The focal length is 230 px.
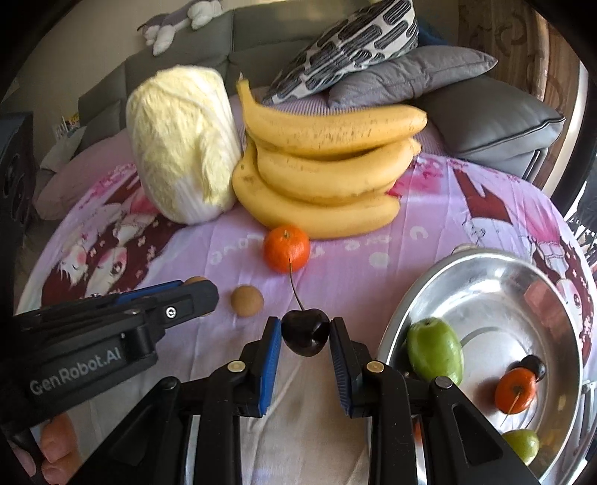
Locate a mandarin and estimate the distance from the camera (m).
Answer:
(286,247), 0.179 m

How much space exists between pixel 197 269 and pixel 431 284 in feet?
0.662

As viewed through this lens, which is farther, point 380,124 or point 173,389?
point 380,124

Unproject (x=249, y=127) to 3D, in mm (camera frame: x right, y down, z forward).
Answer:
(-46, -118, 170)

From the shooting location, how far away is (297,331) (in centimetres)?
11.9

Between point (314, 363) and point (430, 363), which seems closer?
point (430, 363)

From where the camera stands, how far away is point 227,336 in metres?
0.166

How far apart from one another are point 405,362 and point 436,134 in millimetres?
441

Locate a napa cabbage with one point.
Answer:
(183, 146)

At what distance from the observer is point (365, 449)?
11.0 cm

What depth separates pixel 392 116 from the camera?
16.6 centimetres

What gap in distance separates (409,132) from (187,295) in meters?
0.224

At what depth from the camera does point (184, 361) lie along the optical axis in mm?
155

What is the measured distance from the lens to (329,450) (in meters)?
0.112

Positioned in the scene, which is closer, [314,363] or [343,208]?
[314,363]

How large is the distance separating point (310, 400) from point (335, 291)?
3.43 inches

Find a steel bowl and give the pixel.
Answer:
(552, 299)

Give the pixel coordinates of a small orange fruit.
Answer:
(515, 390)

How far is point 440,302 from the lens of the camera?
15.6 cm

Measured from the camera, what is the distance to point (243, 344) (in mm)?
163

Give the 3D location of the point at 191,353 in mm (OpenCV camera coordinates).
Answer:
(-89, 72, 159)
